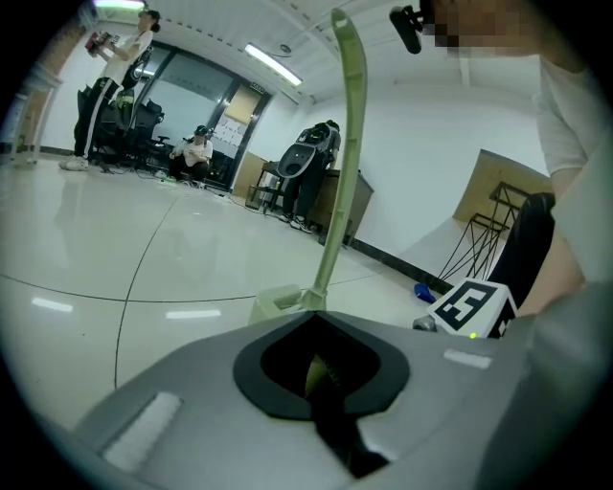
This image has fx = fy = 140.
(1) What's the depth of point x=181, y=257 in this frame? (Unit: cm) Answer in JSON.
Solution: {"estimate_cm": 27.4}
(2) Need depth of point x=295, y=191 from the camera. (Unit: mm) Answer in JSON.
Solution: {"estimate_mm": 1538}
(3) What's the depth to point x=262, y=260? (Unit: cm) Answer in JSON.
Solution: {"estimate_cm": 45.7}
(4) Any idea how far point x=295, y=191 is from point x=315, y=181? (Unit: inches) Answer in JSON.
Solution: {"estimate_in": 10.0}
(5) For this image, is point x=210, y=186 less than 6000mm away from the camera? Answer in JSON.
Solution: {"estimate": true}
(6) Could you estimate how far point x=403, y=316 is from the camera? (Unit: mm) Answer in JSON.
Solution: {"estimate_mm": 415}
